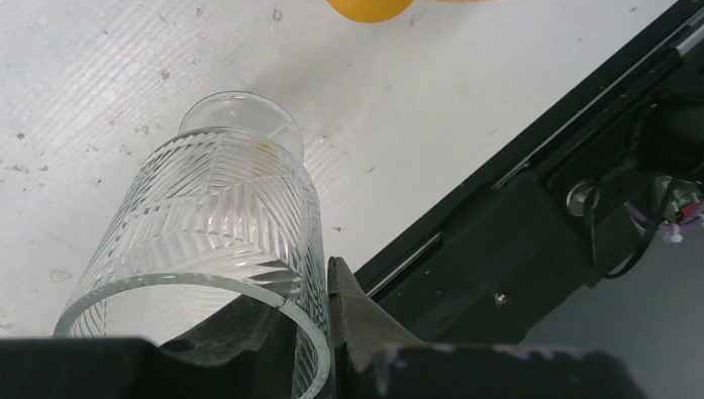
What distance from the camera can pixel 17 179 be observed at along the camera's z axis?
0.260m

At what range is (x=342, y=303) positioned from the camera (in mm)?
96

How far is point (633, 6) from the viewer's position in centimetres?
33.3

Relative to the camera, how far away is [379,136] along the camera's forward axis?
1.026ft

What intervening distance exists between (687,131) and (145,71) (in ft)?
1.188

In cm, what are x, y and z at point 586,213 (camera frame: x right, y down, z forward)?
(19.2, 1.2, 36.7)

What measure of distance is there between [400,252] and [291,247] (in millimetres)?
240

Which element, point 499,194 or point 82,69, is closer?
point 82,69

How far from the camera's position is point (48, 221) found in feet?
0.892

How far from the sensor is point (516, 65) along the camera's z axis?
1.061 ft

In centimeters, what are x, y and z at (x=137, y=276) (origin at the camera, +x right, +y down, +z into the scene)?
(-4.8, 1.7, 9.4)

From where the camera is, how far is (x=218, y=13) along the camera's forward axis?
26.3 cm

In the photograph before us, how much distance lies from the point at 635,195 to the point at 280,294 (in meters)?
0.383

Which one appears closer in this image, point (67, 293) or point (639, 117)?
point (67, 293)

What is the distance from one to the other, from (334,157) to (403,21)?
0.328 ft

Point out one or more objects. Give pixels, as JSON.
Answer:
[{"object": "cut-pattern wine glass", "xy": [217, 219]}]

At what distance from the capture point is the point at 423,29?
29.8 centimetres

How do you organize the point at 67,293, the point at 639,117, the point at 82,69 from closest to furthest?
1. the point at 82,69
2. the point at 67,293
3. the point at 639,117
